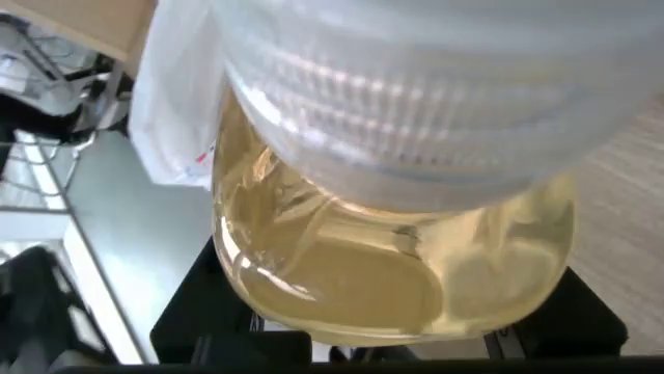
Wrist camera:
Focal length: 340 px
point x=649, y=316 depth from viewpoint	19.4 centimetres
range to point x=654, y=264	19.6 centimetres
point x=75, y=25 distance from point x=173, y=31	35.3 centimetres
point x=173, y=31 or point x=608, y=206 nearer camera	Point x=608, y=206
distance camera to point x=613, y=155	21.3 centimetres
